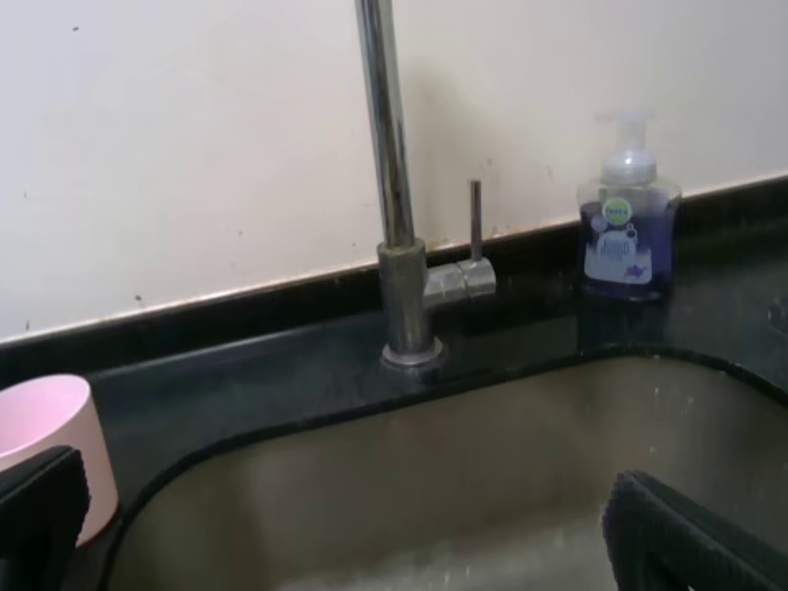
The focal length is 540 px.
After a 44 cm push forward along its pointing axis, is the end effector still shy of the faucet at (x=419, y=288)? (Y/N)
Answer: N
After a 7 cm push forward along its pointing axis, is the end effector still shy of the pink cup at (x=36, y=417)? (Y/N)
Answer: Y
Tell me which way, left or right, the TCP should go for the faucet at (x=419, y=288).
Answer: Right, I think.
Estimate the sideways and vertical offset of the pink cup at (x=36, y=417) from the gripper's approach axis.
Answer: It's 19.5 cm to the left and 14.4 cm down.
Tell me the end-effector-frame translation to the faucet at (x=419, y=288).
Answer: In the end effector's own frame, reaching the faucet at (x=419, y=288) takes a move of 5.2 cm to the right, 11.5 cm down and 30.9 cm forward.
